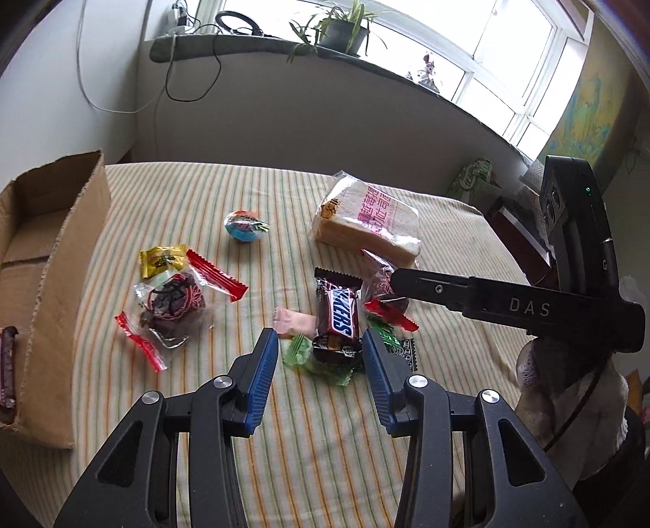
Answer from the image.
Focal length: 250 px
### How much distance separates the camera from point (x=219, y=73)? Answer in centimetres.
44.1 centimetres

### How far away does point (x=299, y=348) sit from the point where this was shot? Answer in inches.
6.5 inches

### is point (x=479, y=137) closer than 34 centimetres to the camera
no

